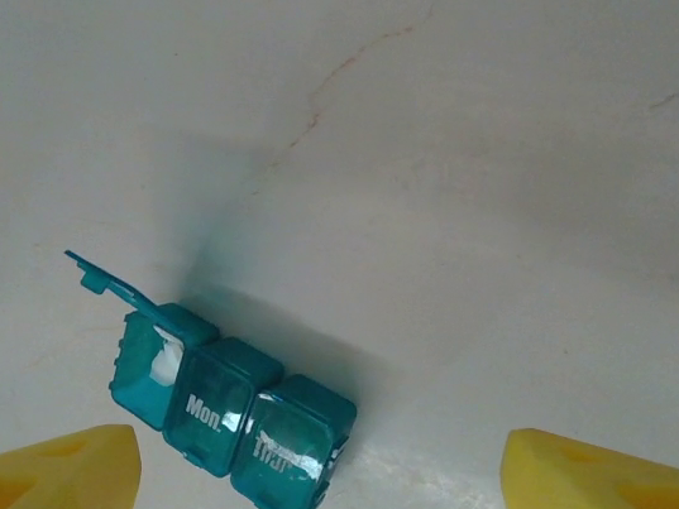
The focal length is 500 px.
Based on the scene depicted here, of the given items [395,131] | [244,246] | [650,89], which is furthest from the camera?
[244,246]

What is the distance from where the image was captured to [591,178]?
0.433ft

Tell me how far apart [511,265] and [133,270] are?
140 millimetres

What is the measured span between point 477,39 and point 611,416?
108 mm

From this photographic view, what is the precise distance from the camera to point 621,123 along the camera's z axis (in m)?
0.128

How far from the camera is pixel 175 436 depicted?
163 millimetres

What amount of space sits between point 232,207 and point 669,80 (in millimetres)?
129

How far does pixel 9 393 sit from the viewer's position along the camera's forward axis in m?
0.232

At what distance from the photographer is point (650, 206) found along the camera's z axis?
0.128 metres

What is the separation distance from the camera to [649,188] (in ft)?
0.418

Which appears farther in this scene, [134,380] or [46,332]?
[46,332]

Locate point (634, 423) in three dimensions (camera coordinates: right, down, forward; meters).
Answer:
(0.078, 0.045, 0.133)

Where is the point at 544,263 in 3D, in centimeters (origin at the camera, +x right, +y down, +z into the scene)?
(5.6, 0.2, 13.8)

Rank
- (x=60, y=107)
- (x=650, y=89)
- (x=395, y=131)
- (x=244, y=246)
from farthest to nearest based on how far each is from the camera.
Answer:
(x=60, y=107), (x=244, y=246), (x=395, y=131), (x=650, y=89)

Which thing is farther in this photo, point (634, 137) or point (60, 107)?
point (60, 107)

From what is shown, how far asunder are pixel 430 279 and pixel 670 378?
0.216 feet

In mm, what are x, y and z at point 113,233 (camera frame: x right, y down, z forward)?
(-91, -9, 196)

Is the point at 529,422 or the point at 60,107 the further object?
the point at 60,107

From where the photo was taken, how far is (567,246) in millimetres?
136

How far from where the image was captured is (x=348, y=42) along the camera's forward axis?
15.3 centimetres

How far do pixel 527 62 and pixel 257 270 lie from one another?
0.104 meters

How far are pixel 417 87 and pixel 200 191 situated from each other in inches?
3.27

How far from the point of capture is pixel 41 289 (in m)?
0.216
